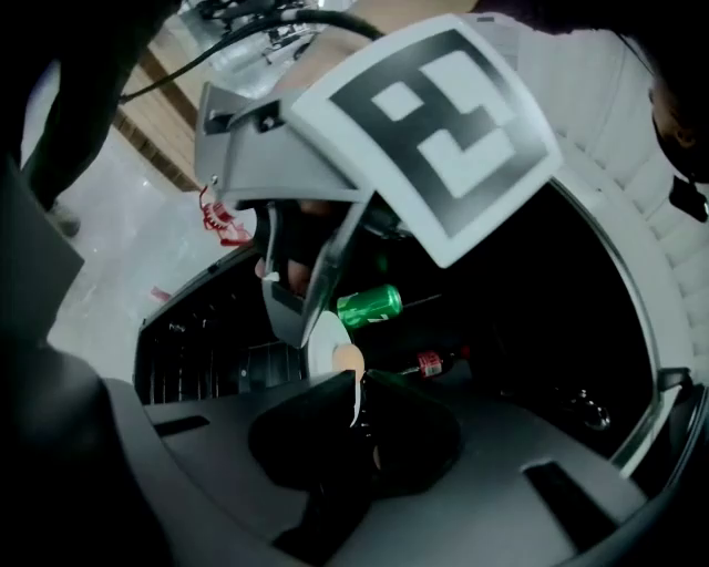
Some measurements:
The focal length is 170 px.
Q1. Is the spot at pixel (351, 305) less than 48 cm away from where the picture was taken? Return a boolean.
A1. True

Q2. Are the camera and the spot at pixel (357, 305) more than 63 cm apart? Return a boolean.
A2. False

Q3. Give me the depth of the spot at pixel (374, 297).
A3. 27.3 cm.

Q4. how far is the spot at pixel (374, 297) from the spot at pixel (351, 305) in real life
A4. 4.2 cm.

